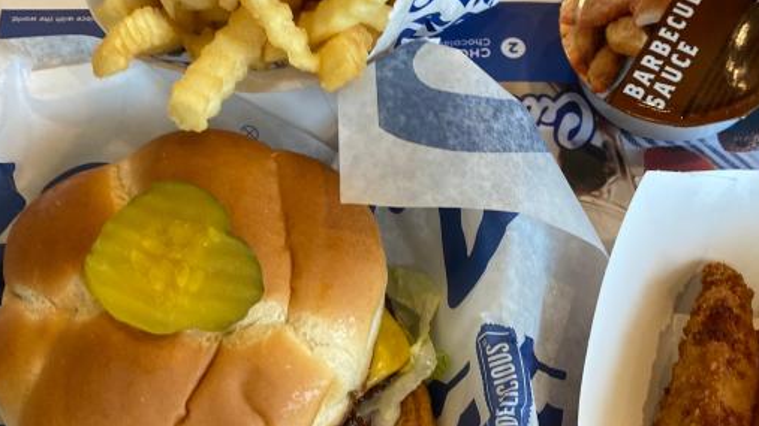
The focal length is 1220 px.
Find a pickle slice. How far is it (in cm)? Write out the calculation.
Position in the image: (172, 263)
Edge pixels: (93, 244), (261, 284)
Size in pixels = √((261 − 93)² + (284 − 244)²) = 173 px
Real size ≈ 4.2 cm
Depth = focal length × real size ÷ size in pixels = 1220 × 4.2 ÷ 173 = 29.6 cm
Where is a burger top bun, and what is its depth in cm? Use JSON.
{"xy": [187, 378], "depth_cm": 30.1}
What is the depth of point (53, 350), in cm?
30.8
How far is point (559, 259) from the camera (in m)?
0.339
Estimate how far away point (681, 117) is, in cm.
36.7
